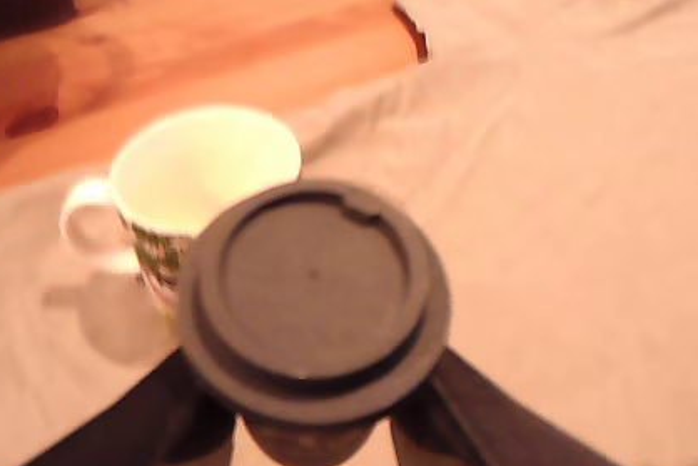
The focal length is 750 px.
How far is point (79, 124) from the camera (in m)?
0.490
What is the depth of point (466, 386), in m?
0.097
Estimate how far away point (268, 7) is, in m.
0.592
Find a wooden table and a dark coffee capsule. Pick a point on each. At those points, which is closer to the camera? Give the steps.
Wooden table: at (239, 9), depth ~ 59.3 cm
Dark coffee capsule: at (314, 301), depth ~ 9.5 cm
Comparison: 9.5 < 59.3
Closer: dark coffee capsule
